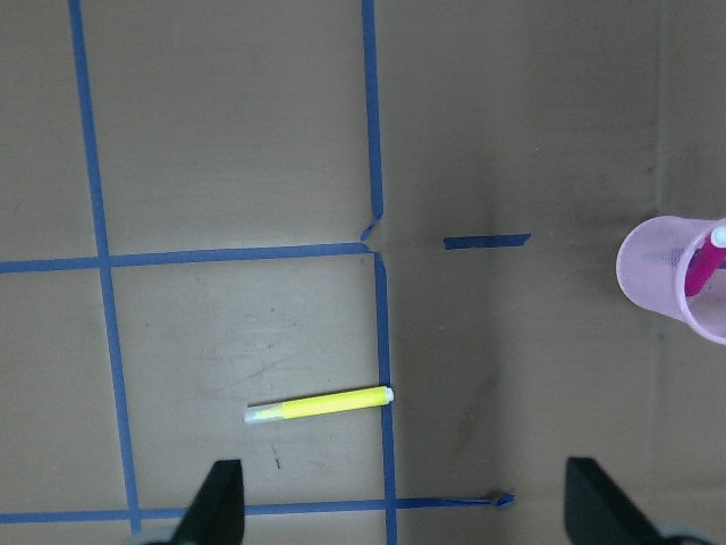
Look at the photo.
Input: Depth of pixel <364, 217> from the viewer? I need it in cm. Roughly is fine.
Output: 45 centimeters
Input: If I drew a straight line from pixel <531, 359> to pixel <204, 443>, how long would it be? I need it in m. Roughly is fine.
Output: 0.31 meters
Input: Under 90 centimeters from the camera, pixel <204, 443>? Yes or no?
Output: Yes
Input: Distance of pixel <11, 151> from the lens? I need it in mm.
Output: 447 millimeters
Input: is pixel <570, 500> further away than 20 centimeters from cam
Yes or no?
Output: No
